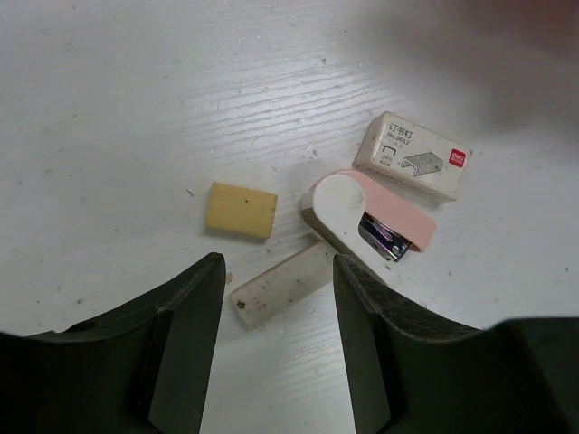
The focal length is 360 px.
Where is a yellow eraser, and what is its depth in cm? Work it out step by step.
Pixel: (242, 210)
Endpoints: (209, 204), (273, 216)
Span in the image = sqrt((273 - 209)**2 + (216 - 204)**2) = 65 px
Actual span ~ 3.1 cm
Depth = focal length * actual span / span in the image = 360 * 3.1 / 65 = 17.2 cm
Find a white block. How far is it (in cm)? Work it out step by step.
Pixel: (283, 285)
Endpoints: (276, 265), (297, 301)
Span in the image = sqrt((297 - 276)**2 + (301 - 265)**2) = 42 px
Actual span ~ 2.1 cm
Depth = focal length * actual span / span in the image = 360 * 2.1 / 42 = 18.0 cm
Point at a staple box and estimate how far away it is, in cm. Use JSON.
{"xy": [412, 155], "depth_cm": 18.2}
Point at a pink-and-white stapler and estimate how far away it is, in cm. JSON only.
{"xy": [366, 217], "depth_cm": 18.4}
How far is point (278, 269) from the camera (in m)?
0.18
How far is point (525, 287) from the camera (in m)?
0.21
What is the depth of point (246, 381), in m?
0.18
